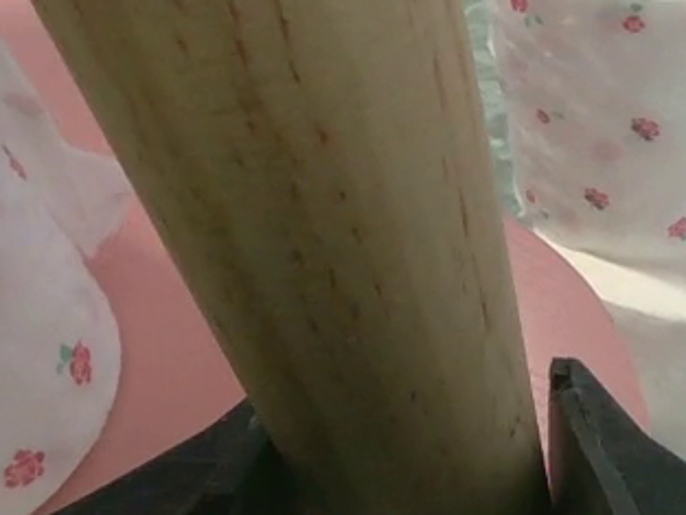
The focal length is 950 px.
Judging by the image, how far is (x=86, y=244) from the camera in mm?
253

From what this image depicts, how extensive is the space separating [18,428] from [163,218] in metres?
0.141

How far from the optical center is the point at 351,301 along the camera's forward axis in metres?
0.083

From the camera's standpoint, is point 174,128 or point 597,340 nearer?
point 174,128

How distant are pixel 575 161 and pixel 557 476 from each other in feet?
0.693

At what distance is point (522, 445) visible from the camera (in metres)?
0.109

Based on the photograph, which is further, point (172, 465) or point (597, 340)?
point (597, 340)

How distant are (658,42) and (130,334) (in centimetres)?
16.5

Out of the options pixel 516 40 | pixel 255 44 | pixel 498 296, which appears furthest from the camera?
pixel 516 40

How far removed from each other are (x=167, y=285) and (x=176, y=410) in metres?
0.038

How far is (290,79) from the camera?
0.067m

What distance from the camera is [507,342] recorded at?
0.326 ft

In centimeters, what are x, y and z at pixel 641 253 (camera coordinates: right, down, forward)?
(10.6, -0.2, 32.6)

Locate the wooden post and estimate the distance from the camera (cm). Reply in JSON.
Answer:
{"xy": [340, 220], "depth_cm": 7.7}

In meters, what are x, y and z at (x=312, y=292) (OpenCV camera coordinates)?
(-0.002, 0.003, 0.082)

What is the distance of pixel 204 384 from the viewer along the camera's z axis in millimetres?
223

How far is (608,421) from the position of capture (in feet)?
0.362

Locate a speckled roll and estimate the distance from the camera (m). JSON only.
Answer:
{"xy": [658, 44], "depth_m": 0.266}

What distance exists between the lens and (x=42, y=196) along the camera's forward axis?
0.223 m
